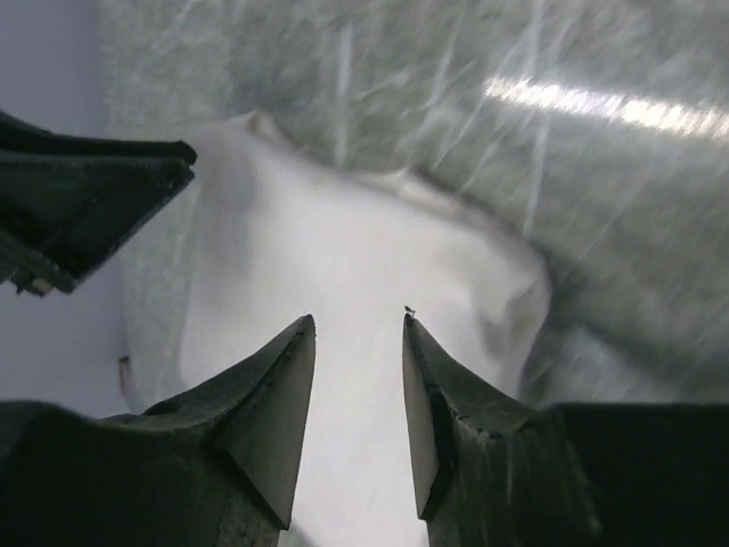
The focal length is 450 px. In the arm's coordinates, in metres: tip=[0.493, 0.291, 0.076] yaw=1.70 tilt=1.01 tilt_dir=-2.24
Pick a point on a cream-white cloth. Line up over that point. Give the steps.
Cream-white cloth: at (297, 236)
Spot straight below the gripper: (446, 300)
Offset right in the picture ≈ -0.104 m
Offset up in the picture ≈ 0.015 m
Picture right, in the arm's axes = (cos(yaw), sin(yaw)) = (cos(1.70), sin(1.70)) = (-0.129, 0.992)
Picture up, in the arm's axes = (-sin(yaw), cos(yaw)) = (-0.992, -0.129)
Move = offset right * picture right + offset up * picture up = -0.104 * (-0.129, 0.992) + 0.015 * (-0.992, -0.129) = (-0.001, -0.105) m
Target = tip + move = (0.493, 0.291) + (-0.001, -0.105) = (0.492, 0.186) m
Distance to move = sqrt((-0.001)^2 + (-0.105)^2) = 0.105 m
Lined up before the move (within 0.02 m)? 0.105 >= 0.02, so no
